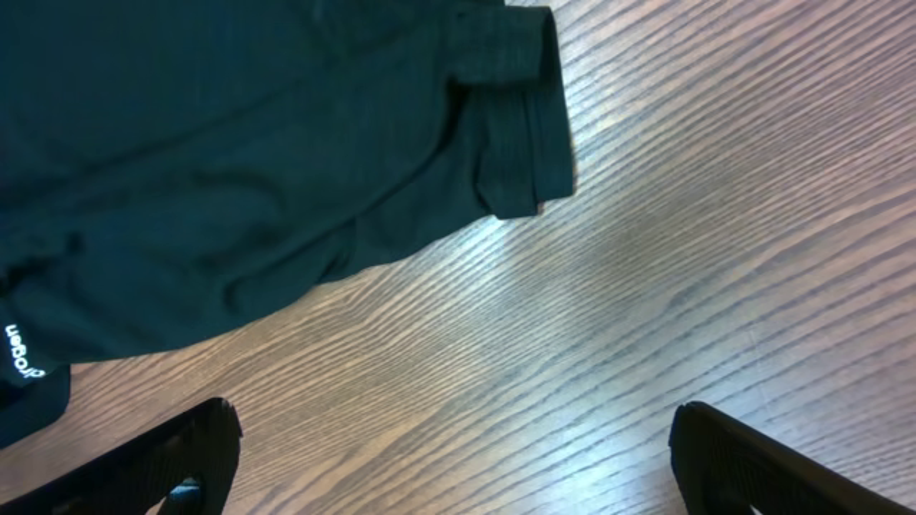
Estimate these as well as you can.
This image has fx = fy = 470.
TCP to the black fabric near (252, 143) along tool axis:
0.23 m
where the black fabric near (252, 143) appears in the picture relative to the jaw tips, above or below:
above
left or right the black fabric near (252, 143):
left
